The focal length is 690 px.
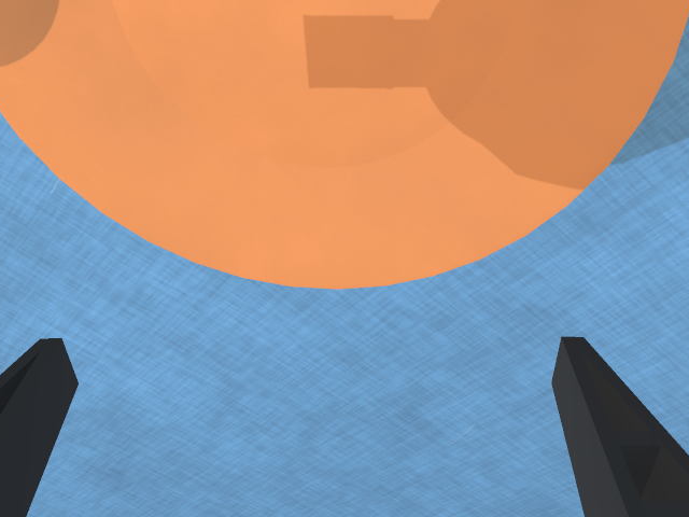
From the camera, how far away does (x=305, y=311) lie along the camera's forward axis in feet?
1.244

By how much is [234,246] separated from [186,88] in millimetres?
75

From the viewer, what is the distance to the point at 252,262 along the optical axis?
0.330m

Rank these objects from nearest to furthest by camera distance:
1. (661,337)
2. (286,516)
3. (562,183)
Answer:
(562,183) → (661,337) → (286,516)

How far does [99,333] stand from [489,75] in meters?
0.265

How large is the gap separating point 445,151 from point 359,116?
0.131 feet

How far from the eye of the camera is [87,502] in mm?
535

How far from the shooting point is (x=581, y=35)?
0.254m

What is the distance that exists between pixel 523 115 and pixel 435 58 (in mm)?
43

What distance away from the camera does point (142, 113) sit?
298 mm

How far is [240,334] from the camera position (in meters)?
0.396

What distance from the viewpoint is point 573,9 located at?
0.250 metres

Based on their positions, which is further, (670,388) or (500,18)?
(670,388)

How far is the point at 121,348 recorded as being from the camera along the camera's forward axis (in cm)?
41.2

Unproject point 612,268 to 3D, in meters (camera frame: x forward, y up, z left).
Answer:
(0.341, -0.005, -0.133)

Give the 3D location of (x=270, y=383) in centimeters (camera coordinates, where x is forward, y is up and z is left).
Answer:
(42.3, -7.7, 4.5)

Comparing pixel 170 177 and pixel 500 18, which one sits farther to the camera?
pixel 170 177

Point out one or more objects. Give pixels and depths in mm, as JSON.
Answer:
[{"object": "plate", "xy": [323, 120], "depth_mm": 296}]
